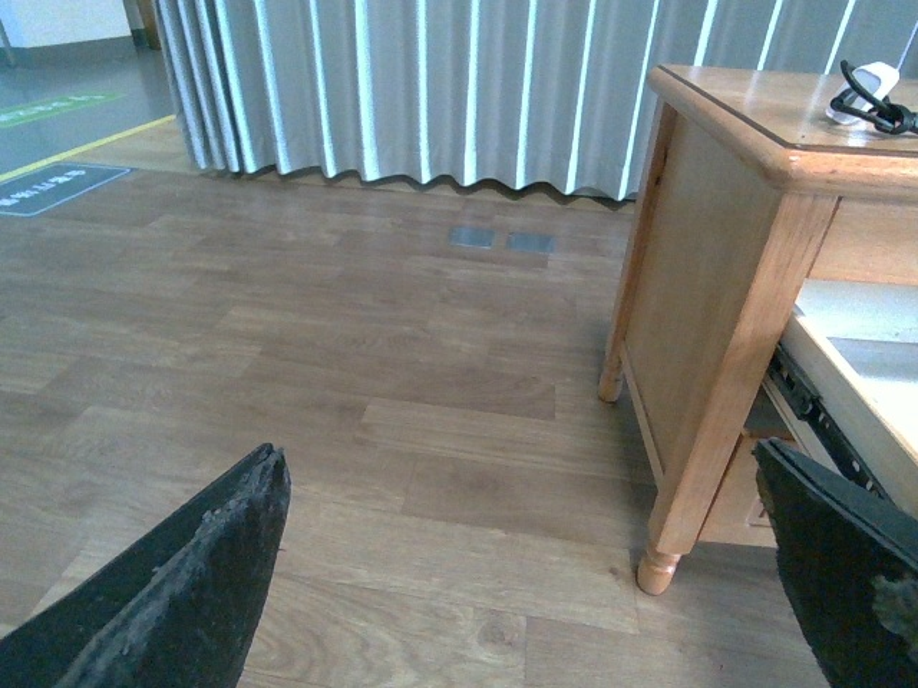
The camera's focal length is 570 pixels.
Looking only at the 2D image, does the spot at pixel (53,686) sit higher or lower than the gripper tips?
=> Lower
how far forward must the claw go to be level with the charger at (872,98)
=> 344 mm
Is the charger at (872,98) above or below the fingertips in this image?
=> Above
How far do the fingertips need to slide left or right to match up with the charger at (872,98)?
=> Right by 274 mm
